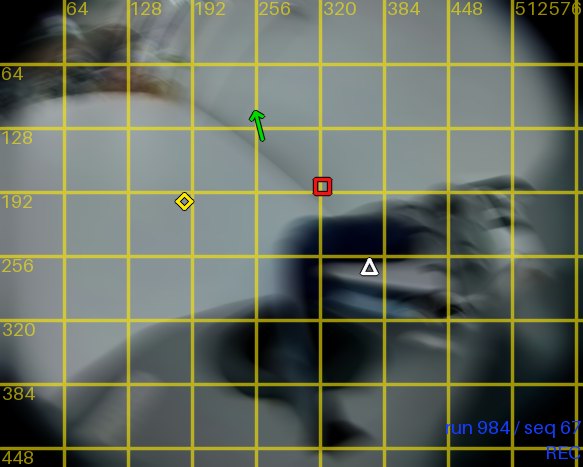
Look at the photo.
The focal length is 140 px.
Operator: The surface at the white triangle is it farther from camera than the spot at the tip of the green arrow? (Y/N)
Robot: N.
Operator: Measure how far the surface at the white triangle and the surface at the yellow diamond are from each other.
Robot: 21.1 centimetres.
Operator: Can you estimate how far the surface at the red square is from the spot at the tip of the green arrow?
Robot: 31.9 centimetres.
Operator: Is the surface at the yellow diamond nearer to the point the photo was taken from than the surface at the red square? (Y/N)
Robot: Y.
